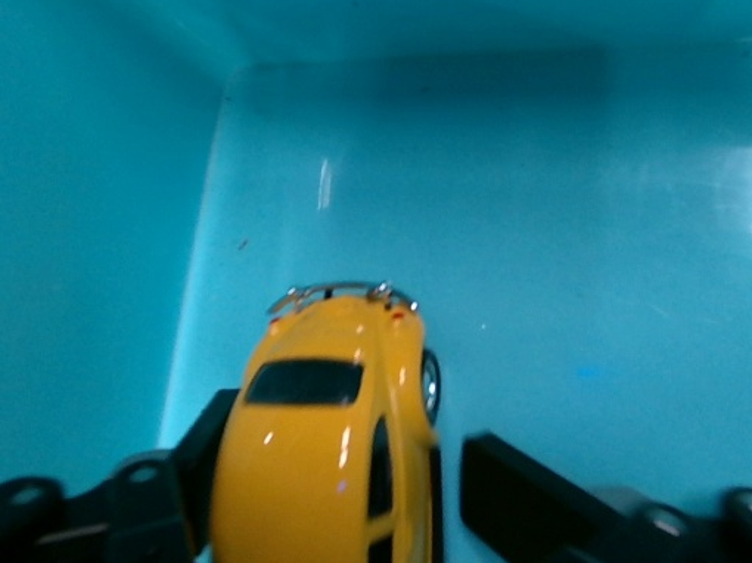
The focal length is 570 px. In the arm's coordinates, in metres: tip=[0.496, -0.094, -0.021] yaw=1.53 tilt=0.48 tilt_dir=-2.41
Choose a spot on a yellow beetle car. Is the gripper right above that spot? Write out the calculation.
Yellow beetle car: pixel (328, 473)
Where the gripper would land: (366, 419)
Offset right in the picture ≈ 0.021 m, ignoring height (the point only appears left of the landing spot because of the viewpoint)
Offset up in the picture ≈ 0.000 m
Picture right, in the arm's axes = (cos(yaw), sin(yaw)) = (cos(1.53), sin(1.53)) = (0.041, 0.999)
Picture up, in the arm's axes = (-sin(yaw), cos(yaw)) = (-0.999, 0.041)
Move = offset right * picture right + offset up * picture up = 0.021 * (0.041, 0.999) + 0.000 * (-0.999, 0.041) = (0.001, 0.021) m
Goal = tip + move = (0.496, -0.094) + (0.001, 0.021) = (0.497, -0.073) m
Distance to move = sqrt(0.001^2 + 0.021^2) = 0.021 m
Lined up (within 0.02 m)? 0.021 >= 0.02, so no
